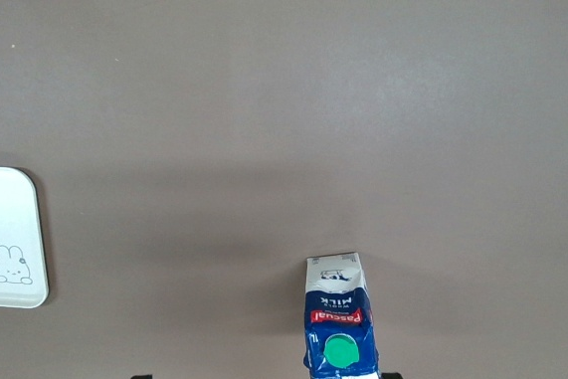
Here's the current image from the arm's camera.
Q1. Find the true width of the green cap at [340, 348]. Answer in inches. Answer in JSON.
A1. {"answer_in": 1.3}

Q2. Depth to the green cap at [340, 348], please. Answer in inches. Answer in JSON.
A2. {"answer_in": 15.0}

